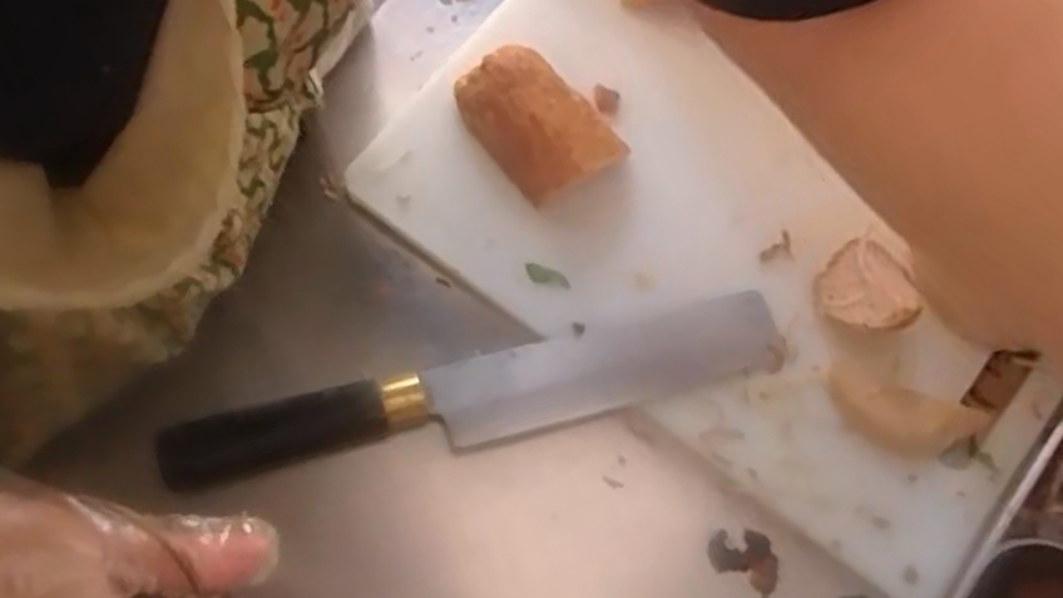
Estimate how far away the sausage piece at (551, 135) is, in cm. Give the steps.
Edge pixels: (485, 55), (590, 179)
Physical size across the line of sight ≈ 8.5 cm
Size in pixels = √((590 − 485)² + (179 − 55)²) = 162 px
Focal length ≈ 970 px
Depth = focal length × physical size / size in pixels = 970 × 8.5 / 162 = 50.9 cm
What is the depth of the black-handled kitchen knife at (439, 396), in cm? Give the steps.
Edge pixels: (160, 475), (777, 332)
Physical size across the line of sight ≈ 30.7 cm
Size in pixels = √((777 − 160)² + (475 − 332)²) = 633 px
Depth = focal length × physical size / size in pixels = 970 × 30.7 / 633 = 47.0 cm
